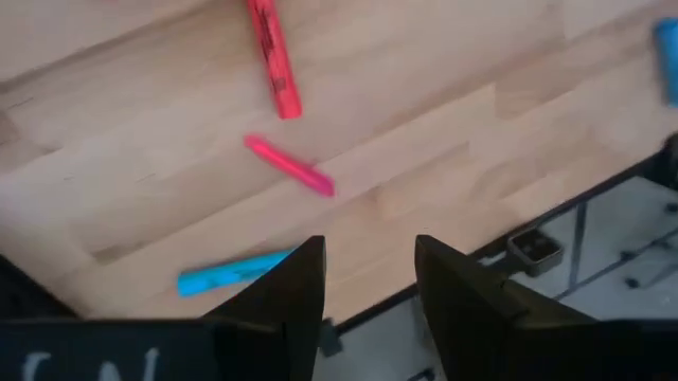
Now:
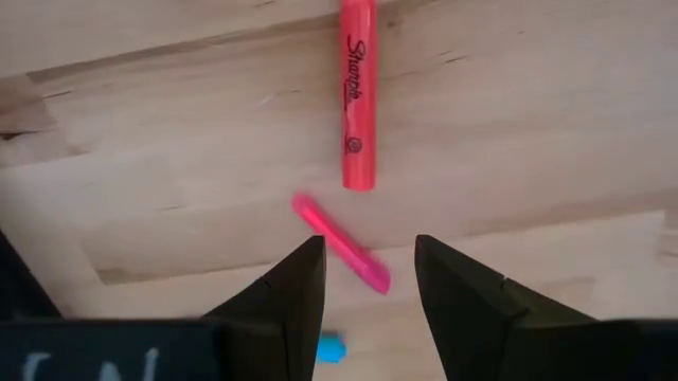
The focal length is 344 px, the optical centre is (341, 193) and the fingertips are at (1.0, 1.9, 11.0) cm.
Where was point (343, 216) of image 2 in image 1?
[286, 143]
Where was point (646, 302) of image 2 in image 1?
[503, 149]
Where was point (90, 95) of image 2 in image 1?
[47, 99]
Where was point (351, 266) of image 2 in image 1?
[303, 181]
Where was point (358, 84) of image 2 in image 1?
[271, 37]
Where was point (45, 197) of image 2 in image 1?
[26, 201]
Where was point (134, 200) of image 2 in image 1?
[111, 181]
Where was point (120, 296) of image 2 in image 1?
[119, 271]
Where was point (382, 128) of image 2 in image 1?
[295, 68]
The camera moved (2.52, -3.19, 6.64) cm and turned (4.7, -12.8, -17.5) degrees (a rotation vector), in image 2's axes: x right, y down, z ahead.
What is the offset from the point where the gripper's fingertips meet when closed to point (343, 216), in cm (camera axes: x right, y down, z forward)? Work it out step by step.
Match in image 1: (286, 143)
Lens distortion: small
Corrected for the turn = (286, 143) rotated by (-4.7, 12.8, 17.5) degrees = (375, 169)
Shift in y = 169 - 216 = -47 px
Pixels from centre = 169 - 193 = -24 px
Depth = (focal length * move down - pixels from centre * move ahead) / shift = (344 * (-3.19) - (-24) * 6.64) / (-47) = (-1097.36 - (-159.36)) / (-47) = -938 / (-47) = 20.0 cm
Right of the camera = (x - centre x) * depth / focal length = (343 - 341) * 20.0 / 344 = 0.1 cm
Down from the camera = (y - centre y) * depth / focal length = (216 - 193) * 20.0 / 344 = 1.3 cm
Offset = (right, down, depth) - fingertips = (0.1, 1.3, 20.0) - (1.0, 1.9, 11.0) = (-0.9, -0.6, 9.0) cm
Between the fingers? no
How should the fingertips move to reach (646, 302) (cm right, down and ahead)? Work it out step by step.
Match in image 1: (503, 149)
Lens distortion: small
Corrected for the turn = (503, 149) rotated by (-4.7, 12.8, 17.5) degrees = (611, 244)
Shift in y = 244 - 302 = -58 px
Pixels from centre = 244 - 193 = 51 px
Depth = (focal length * move down - pixels from centre * move ahead) / shift = (344 * (-3.19) - 51 * 6.64) / (-58) = (-1097.36 - 338.64) / (-58) = -1436 / (-58) = 24.8 cm
Right of the camera: about 22.3 cm
Down from the camera: about 8.0 cm
Offset = (right, down, depth) - fingertips = (22.3, 8.0, 24.8) - (1.0, 1.9, 11.0) = (21.3, 6.1, 13.8) cm
Between the fingers? no
